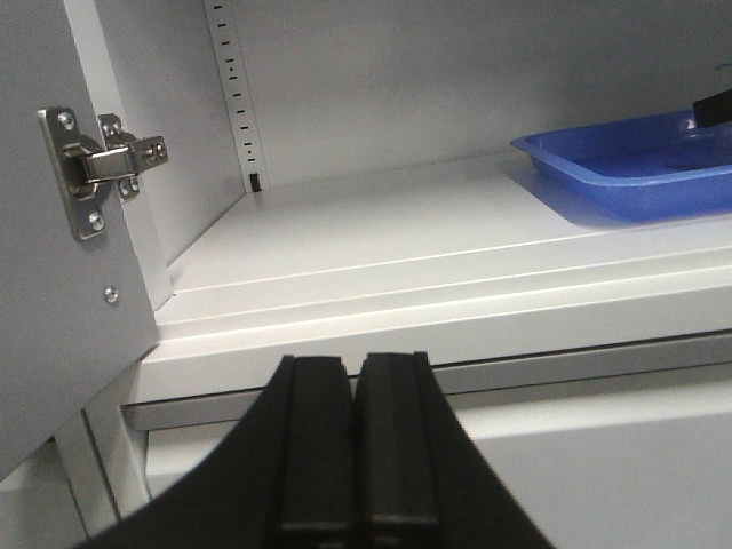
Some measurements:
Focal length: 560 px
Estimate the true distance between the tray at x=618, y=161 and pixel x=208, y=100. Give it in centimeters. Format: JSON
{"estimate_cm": 41.7}
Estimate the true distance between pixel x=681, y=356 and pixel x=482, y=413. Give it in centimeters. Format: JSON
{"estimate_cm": 10.2}
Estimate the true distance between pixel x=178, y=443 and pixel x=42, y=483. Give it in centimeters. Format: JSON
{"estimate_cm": 8.3}
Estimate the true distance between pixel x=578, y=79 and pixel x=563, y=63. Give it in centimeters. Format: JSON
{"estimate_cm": 2.7}
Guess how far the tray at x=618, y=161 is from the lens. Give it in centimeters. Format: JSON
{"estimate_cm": 53.1}
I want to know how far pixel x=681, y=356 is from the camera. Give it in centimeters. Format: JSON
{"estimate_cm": 28.1}
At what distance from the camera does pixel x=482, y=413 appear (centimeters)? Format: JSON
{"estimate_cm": 30.0}
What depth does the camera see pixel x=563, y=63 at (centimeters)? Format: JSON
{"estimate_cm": 66.5}
